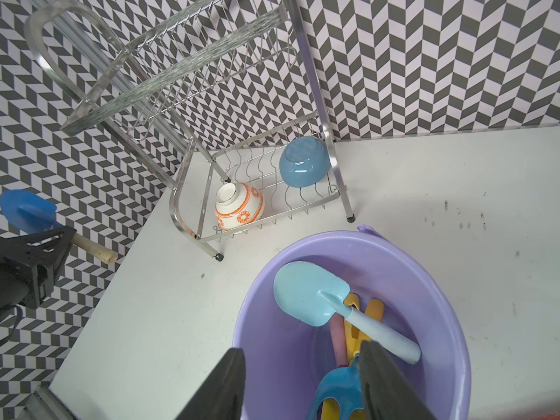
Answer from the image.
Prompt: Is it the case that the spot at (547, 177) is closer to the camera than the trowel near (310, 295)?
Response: No

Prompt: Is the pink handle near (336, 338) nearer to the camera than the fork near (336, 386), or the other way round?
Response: fork

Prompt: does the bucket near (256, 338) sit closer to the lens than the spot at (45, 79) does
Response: Yes

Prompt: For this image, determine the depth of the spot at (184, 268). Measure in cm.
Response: 56.1

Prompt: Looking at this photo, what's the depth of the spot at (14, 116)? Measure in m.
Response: 0.548

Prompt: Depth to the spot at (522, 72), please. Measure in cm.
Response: 36.6

